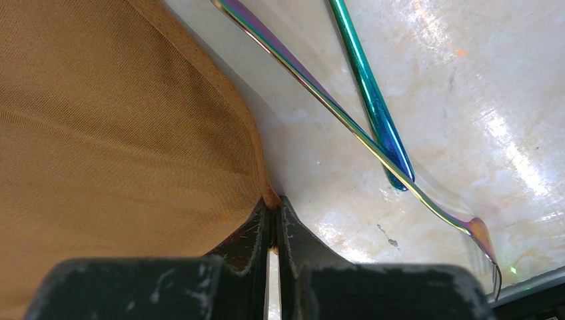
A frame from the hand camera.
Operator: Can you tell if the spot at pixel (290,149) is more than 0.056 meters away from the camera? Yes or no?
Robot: yes
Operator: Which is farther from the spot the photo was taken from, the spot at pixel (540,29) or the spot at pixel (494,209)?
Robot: spot at pixel (494,209)
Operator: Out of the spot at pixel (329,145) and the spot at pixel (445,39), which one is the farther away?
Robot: spot at pixel (329,145)
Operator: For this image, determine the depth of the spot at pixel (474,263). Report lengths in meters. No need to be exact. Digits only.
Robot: 0.17
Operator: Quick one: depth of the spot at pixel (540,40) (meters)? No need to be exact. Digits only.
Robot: 0.10
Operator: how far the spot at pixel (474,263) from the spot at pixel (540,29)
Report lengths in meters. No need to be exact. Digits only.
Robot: 0.13
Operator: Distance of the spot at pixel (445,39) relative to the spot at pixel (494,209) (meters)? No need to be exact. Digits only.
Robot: 0.10
